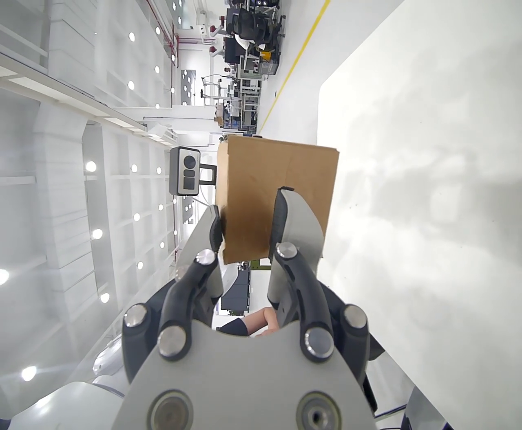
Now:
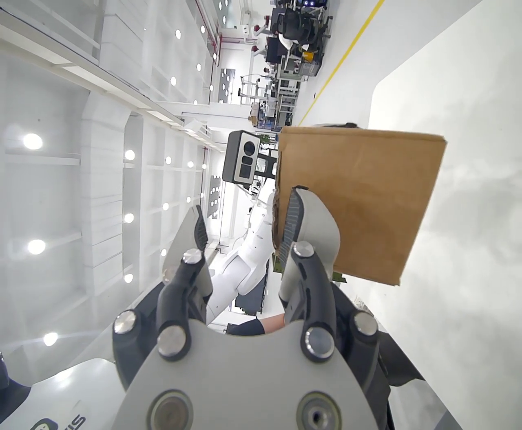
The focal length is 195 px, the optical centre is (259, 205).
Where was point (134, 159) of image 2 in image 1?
[96, 171]
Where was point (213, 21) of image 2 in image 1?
[168, 22]
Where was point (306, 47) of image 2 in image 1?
[262, 46]
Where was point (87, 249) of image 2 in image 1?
[55, 273]
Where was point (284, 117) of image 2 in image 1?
[250, 116]
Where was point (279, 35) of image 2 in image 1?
[235, 35]
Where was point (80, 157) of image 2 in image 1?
[35, 174]
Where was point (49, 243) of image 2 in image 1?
[13, 271]
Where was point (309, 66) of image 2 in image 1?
[268, 65]
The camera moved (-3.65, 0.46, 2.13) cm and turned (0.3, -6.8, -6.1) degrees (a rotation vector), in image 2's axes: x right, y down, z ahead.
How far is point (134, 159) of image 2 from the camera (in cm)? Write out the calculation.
Same point in image 1: (96, 171)
Lens distortion: too large to triangulate
Depth ≈ 416.3 cm
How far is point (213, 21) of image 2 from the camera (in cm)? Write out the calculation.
Same point in image 1: (168, 22)
Lens distortion: too large to triangulate
Depth ≈ 505.9 cm
